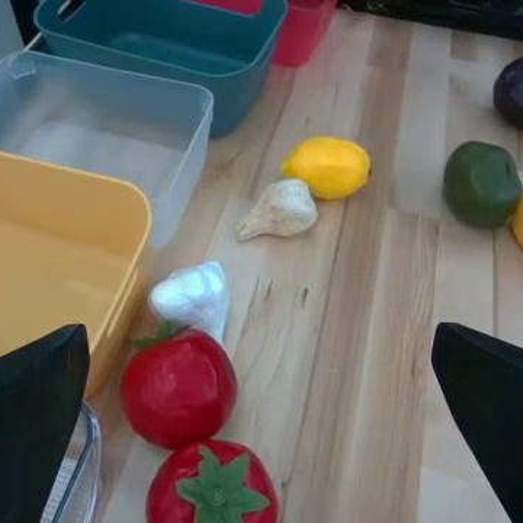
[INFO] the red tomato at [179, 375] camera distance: 25 centimetres.
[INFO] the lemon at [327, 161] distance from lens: 37 centimetres.
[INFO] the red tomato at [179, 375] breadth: 6 centimetres.
